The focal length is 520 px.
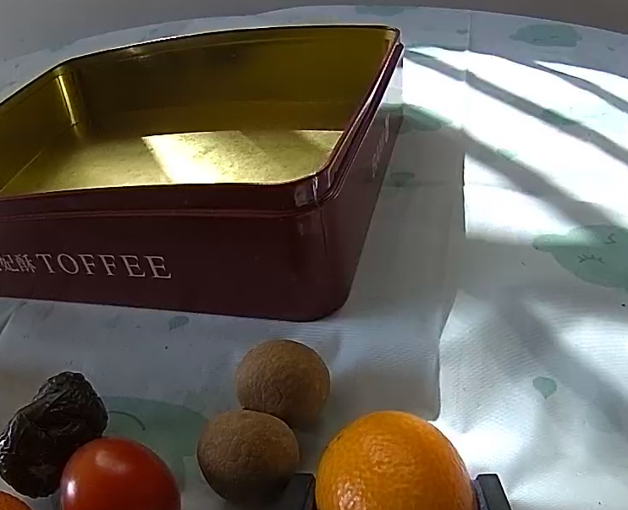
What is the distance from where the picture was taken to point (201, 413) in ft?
0.482

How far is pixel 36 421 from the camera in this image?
0.116m

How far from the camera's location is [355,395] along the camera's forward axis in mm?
145

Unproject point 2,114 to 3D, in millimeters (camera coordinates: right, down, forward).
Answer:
(-198, -97, 281)

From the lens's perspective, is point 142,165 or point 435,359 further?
point 142,165

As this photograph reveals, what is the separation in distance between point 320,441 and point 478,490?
0.048 metres

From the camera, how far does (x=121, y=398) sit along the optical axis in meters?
0.154

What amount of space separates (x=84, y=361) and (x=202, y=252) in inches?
2.39

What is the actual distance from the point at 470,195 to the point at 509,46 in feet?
0.819

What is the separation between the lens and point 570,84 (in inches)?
12.81

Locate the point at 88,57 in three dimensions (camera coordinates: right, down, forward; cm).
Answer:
(-15.6, -14.1, 31.8)

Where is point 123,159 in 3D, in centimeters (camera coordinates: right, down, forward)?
(-11.0, -5.8, 28.7)

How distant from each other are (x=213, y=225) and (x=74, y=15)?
778mm

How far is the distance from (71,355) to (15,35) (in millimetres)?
864

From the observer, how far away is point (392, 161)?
246 mm

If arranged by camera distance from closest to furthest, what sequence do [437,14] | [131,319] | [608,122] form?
[131,319] → [608,122] → [437,14]

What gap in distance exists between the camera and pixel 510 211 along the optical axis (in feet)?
0.680

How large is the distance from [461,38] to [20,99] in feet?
1.121

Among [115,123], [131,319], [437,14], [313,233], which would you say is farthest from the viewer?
[437,14]

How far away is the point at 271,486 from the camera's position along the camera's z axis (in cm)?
11.4

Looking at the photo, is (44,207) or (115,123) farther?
(115,123)

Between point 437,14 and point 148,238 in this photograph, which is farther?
point 437,14

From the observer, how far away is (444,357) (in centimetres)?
15.2
